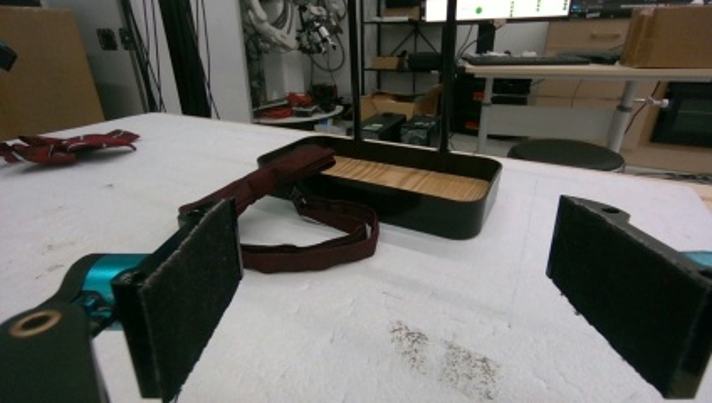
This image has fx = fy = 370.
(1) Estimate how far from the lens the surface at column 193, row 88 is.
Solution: Its depth is about 1.39 m.
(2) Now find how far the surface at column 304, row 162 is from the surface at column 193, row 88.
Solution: I get 1.33 m.
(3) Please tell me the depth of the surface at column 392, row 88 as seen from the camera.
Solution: Roughly 3.38 m.
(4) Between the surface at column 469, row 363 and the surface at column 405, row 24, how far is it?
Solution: It comes to 3.37 m.
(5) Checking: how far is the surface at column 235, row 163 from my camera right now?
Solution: Maybe 0.40 m.
